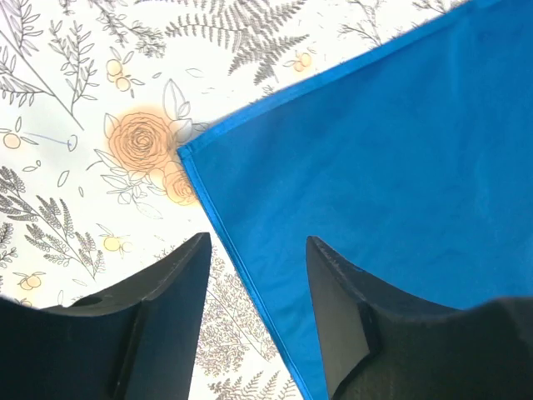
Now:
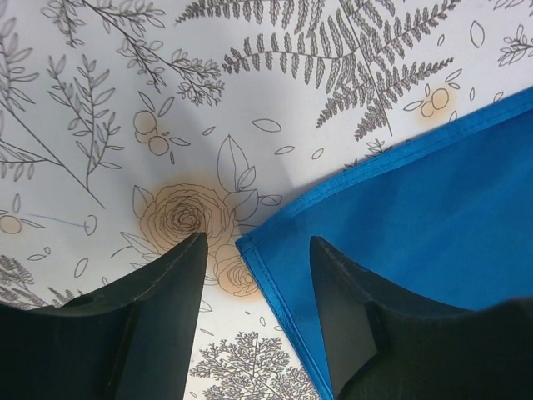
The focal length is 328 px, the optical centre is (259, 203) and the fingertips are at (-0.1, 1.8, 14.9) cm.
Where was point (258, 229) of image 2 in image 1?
[193, 145]
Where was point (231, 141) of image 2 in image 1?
[172, 83]
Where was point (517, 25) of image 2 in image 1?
[344, 16]
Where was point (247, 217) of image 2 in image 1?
[186, 139]
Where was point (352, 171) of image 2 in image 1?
[254, 106]
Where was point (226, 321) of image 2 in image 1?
[174, 227]
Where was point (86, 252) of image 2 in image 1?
[67, 166]
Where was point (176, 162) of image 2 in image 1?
[135, 96]
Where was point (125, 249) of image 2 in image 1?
[97, 163]
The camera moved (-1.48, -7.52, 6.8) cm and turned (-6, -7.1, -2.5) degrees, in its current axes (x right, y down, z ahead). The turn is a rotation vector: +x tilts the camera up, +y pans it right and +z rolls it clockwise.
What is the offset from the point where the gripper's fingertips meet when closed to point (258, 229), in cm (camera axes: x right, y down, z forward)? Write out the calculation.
Same point in image 1: (193, 145)
Lens distortion: small
Without the rotation = (193, 145) rotated by (6, 7.1, 2.5) degrees = (237, 108)
Disparity in y = 108 - 229 = -121 px
Pixels from centre = 108 - 203 = -95 px
Depth = (focal length * move down - pixels from centre * move ahead) / disparity = (328 * (-7.52) - (-95) * 6.8) / (-121) = (-2466.56 - (-646)) / (-121) = -1820.56 / (-121) = 15.0 cm
Right of the camera = (x - centre x) * depth / focal length = (258 - 259) * 15.0 / 328 = 0.0 cm
Down from the camera = (y - centre y) * depth / focal length = (229 - 203) * 15.0 / 328 = 1.2 cm
From the fingertips = (right, down, depth) - fingertips = (0.0, 1.2, 15.0) - (-0.1, 1.8, 14.9) = (0.1, -0.6, 0.1) cm
Between the fingers? maybe
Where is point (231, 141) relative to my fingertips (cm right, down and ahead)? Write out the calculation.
Same point in image 1: (172, 83)
Lens distortion: small
Without the rotation = (172, 83) rotated by (6, 7.1, 2.5) degrees = (218, 43)
Disparity in y = 43 - 141 = -98 px
Pixels from centre = 43 - 203 = -160 px
Depth = (focal length * move down - pixels from centre * move ahead) / disparity = (328 * (-7.52) - (-160) * 6.8) / (-98) = (-2466.56 - (-1088)) / (-98) = -1378.56 / (-98) = 14.1 cm
Right of the camera = (x - centre x) * depth / focal length = (231 - 259) * 14.1 / 328 = -1.2 cm
Down from the camera = (y - centre y) * depth / focal length = (141 - 203) * 14.1 / 328 = -2.7 cm
From the fingertips = (right, down, depth) - fingertips = (-1.2, -2.7, 14.1) - (-0.1, 1.8, 14.9) = (-1.1, -4.5, -0.8) cm
Between the fingers? no
